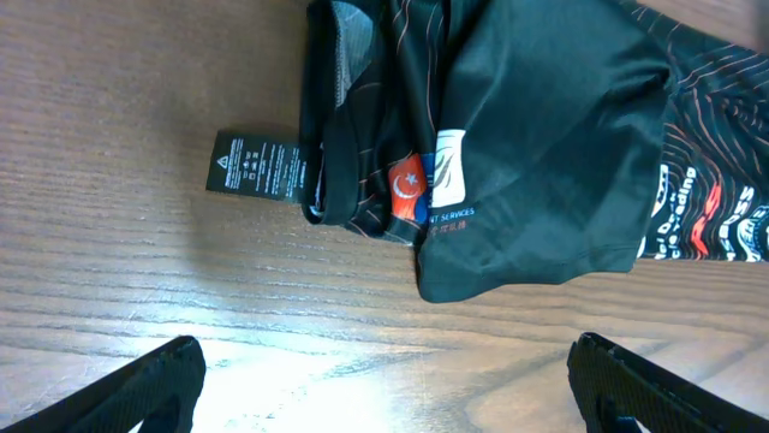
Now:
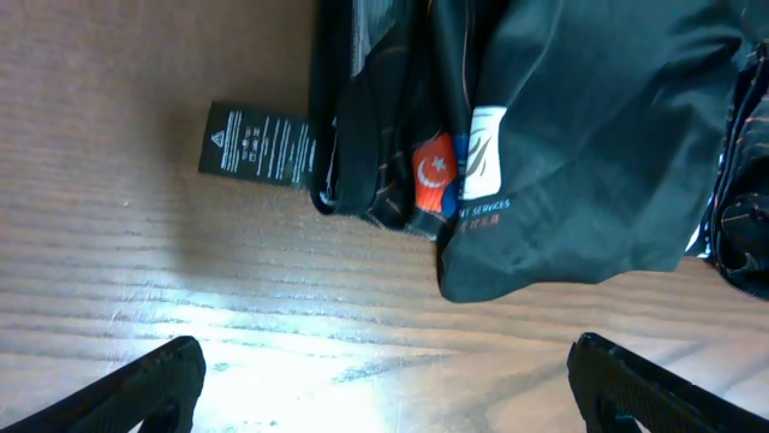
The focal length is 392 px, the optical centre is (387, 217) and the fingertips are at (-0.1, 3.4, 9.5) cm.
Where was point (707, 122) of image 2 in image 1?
[646, 139]
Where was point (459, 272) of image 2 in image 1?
[434, 273]
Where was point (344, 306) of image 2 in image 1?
[332, 307]
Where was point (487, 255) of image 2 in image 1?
[457, 257]
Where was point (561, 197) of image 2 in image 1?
[520, 205]
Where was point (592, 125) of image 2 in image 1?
[545, 144]
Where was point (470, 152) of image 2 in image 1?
[436, 167]
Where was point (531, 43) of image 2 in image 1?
[482, 77]
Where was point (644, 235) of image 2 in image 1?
[598, 238]
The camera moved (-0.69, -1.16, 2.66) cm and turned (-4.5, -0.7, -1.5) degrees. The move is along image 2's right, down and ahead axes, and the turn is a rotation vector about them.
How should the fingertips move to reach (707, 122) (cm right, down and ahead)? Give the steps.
In image 1: (646, 139)
Lens distortion: small
Without the rotation = (646, 139) rotated by (4.5, 0.7, 1.5) degrees = (660, 113)
Parallax in x = 660 − 707 = -47 px
Pixels from centre = 660 − 387 = 273 px
Depth = (focal length × move right − pixels from centre × move ahead) ÷ parallax = (392 × (-0.69) − 273 × 2.66) ÷ (-47) = (-270.48 − 726.18) ÷ (-47) = -996.66 ÷ (-47) = 21.2 cm
Right of the camera ≈ 17.6 cm
Down from the camera ≈ -5.2 cm
From the fingertips = (right, down, depth) − fingertips = (17.6, -5.2, 21.2) − (-0.1, 3.4, 9.5) = (17.7, -8.6, 11.7) cm
Would closing now pinch that exact spot? no
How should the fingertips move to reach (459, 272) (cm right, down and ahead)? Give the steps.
In image 1: (434, 273)
Lens distortion: small
Without the rotation = (434, 273) rotated by (4.5, 0.7, 1.5) degrees = (437, 243)
Parallax in y = 243 − 272 = -29 px
Pixels from centre = 243 − 217 = 26 px
Depth = (focal length × move down − pixels from centre × move ahead) ÷ parallax = (392 × (-1.16) − 26 × 2.66) ÷ (-29) = (-454.72 − 69.16) ÷ (-29) = -523.88 ÷ (-29) = 18.1 cm
Right of the camera = (x − centre x) × depth ÷ focal length = (459 − 387) × 18.1 ÷ 392 = 3.3 cm
Down from the camera = (y − centre y) × depth ÷ focal length = (272 − 217) × 18.1 ÷ 392 = 2.5 cm
From the fingertips = (right, down, depth) − fingertips = (3.3, 2.5, 18.1) − (-0.1, 3.4, 9.5) = (3.4, -0.9, 8.6) cm
Would closing now pinch that exact spot? no
